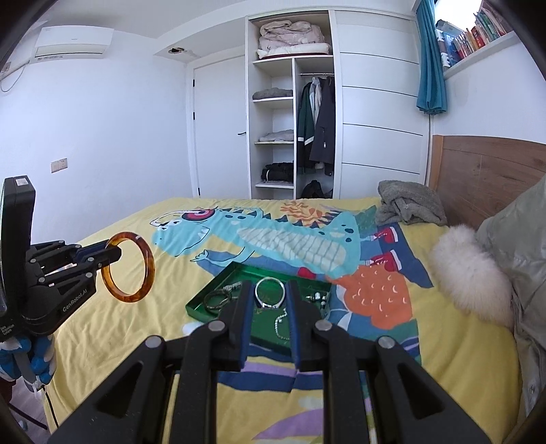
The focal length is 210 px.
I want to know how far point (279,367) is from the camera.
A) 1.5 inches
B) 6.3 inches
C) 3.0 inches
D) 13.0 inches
D
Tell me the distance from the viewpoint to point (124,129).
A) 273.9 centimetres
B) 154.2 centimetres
B
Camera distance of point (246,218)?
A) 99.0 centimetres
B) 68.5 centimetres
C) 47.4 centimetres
A
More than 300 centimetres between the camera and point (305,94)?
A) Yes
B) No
B
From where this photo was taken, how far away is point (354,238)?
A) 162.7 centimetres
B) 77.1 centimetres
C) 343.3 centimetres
B
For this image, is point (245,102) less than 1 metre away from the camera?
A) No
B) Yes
A
